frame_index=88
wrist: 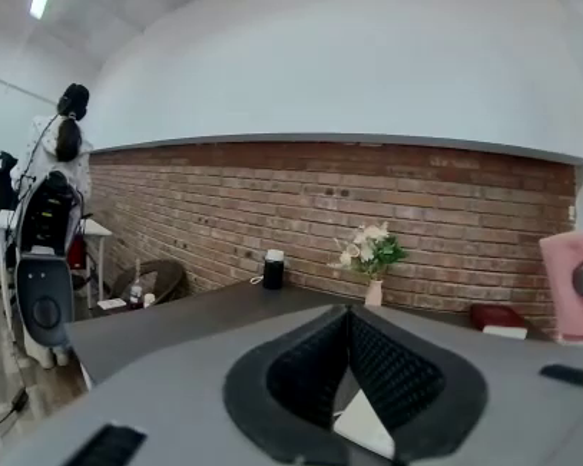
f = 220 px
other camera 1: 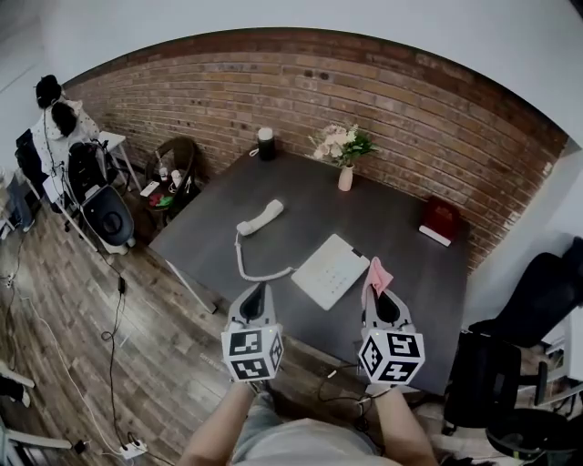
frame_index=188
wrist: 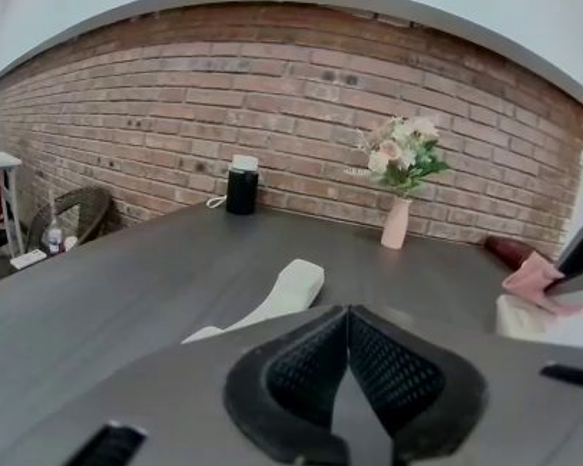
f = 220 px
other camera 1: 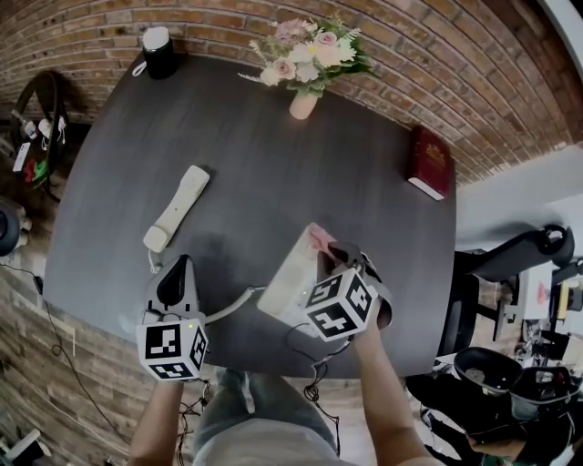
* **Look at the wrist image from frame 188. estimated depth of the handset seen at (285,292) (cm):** 26.9
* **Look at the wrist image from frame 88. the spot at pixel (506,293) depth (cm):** 60.9
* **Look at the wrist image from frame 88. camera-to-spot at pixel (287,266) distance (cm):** 105.5
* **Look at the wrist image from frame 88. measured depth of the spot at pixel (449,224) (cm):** 72.0
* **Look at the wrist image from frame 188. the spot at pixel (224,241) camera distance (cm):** 44.6
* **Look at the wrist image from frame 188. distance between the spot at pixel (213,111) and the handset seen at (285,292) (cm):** 67.8
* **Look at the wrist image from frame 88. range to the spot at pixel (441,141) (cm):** 62.9
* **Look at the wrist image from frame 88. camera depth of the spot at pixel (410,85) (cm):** 64.1
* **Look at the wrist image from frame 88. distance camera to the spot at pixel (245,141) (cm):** 110.8
